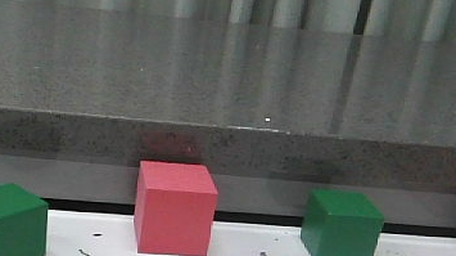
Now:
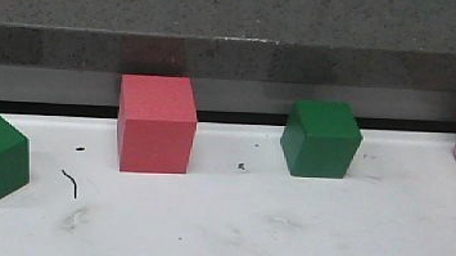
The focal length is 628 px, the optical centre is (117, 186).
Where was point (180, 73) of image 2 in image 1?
[197, 162]
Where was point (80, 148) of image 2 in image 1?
[97, 234]
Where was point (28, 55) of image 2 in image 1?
[50, 143]
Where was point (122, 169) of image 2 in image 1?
[141, 250]
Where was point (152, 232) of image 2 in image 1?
out of view
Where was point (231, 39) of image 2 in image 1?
[245, 128]
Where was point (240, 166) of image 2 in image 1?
[262, 254]
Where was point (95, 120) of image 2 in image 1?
[112, 215]
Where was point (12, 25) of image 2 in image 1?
[36, 111]
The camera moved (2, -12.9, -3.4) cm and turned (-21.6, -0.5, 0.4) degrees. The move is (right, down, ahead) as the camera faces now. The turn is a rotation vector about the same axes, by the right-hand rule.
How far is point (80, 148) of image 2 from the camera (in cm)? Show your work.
Match in image 1: (97, 234)
Lens distortion: small
Corrected for the turn = (97, 234) rotated by (21.6, 0.5, -0.4) degrees = (101, -9)
Shift in y = -9 − 148 = -157 px
Pixels from centre = -9 − 186 = -195 px
Depth = (focal length × move down − pixels from centre × move ahead) / shift = (628 × (-12.9) − (-195) × (-3.4)) / (-157) = (-8101.2 − 663) / (-157) = -8764.2 / (-157) = 55.8 cm
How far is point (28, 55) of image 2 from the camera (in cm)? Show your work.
Match in image 1: (50, 143)
Lens distortion: small
Corrected for the turn = (50, 143) rotated by (21.6, 0.5, -0.4) degrees = (48, -113)
Shift in y = -113 − 55 = -168 px
Pixels from centre = -113 − 186 = -299 px
Depth = (focal length × move down − pixels from centre × move ahead) / shift = (628 × (-12.9) − (-299) × (-3.4)) / (-168) = (-8101.2 − 1016.6) / (-168) = -9117.8 / (-168) = 54.3 cm
